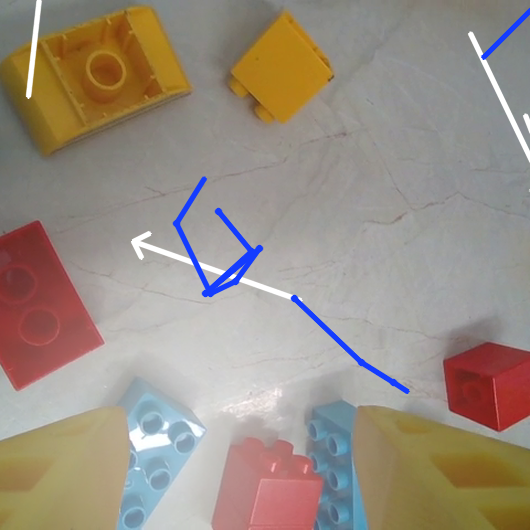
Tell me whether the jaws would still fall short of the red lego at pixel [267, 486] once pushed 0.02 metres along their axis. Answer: yes
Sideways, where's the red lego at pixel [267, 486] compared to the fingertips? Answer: 0.012 metres to the right
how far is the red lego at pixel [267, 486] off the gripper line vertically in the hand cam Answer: 0.081 metres down
